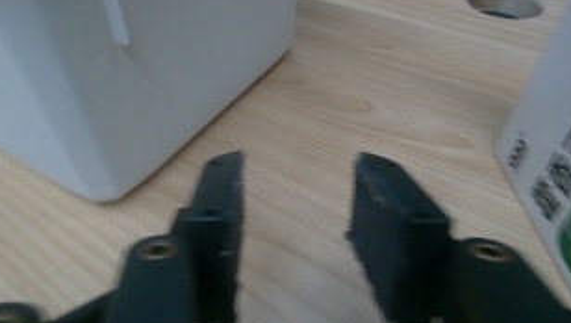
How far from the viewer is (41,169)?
165 mm

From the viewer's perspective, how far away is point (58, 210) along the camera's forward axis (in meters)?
0.161

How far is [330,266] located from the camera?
5.78 inches

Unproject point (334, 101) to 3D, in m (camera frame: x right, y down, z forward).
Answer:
(0.025, -0.032, 0.216)

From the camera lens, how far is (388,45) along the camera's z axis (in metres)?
0.258

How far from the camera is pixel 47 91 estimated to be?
0.119 metres

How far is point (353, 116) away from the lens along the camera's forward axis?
0.208 meters

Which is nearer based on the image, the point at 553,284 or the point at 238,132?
the point at 553,284

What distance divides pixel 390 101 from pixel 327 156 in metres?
0.055

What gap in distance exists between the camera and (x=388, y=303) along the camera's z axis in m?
0.081

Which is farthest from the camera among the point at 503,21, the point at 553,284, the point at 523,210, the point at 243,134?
the point at 503,21

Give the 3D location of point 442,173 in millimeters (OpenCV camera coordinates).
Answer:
(68, 5, 181)

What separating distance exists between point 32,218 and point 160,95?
74 mm

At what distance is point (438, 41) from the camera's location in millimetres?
261

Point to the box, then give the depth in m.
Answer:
[78,38], 0.114 m

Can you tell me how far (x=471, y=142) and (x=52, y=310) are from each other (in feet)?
0.613

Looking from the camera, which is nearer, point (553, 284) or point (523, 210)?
point (553, 284)
